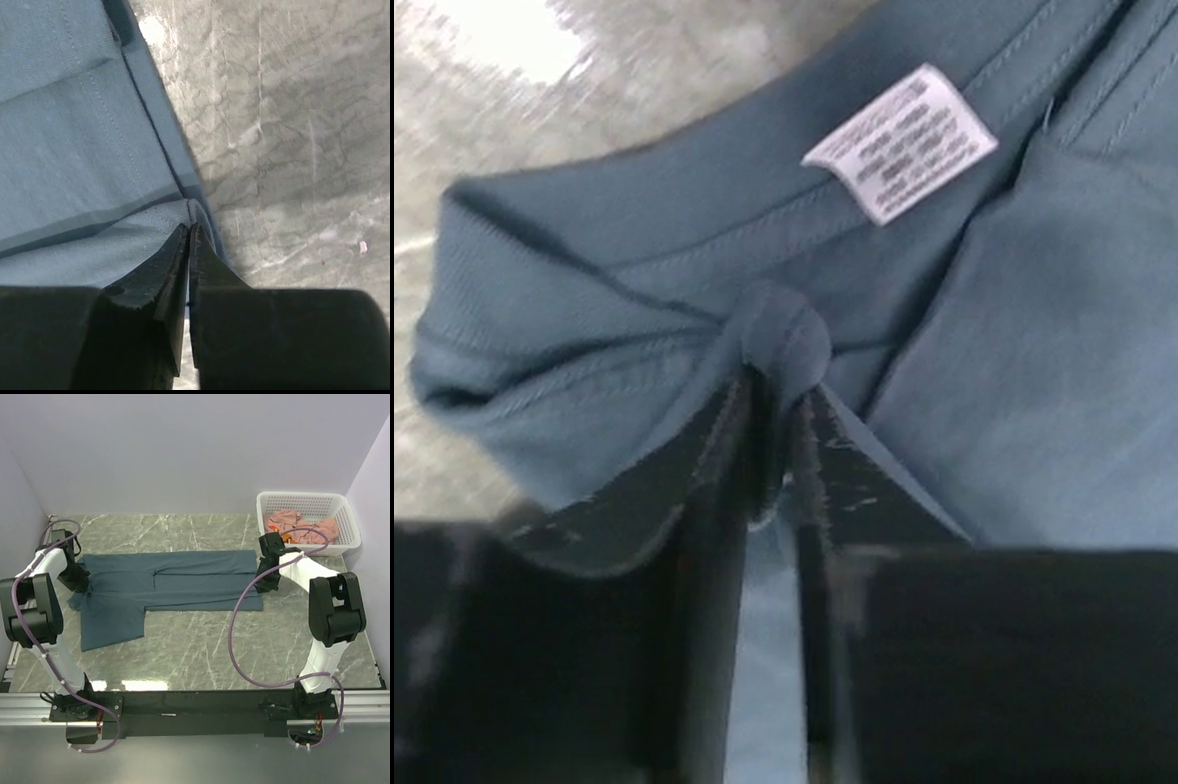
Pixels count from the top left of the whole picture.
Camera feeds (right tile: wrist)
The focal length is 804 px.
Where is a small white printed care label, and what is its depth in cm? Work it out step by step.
Location: (902, 144)
Endpoints: (848, 190), (964, 102)
Size in pixels = sqrt((964 - 848)^2 + (190 - 102)^2) = 146 px
Real size ≈ 2.6 cm
Distance = focal length * real size / size in pixels = 804 * 2.6 / 146 = 14.3 cm
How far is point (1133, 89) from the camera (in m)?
0.14
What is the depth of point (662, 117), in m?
0.15
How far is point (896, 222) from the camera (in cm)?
15.8
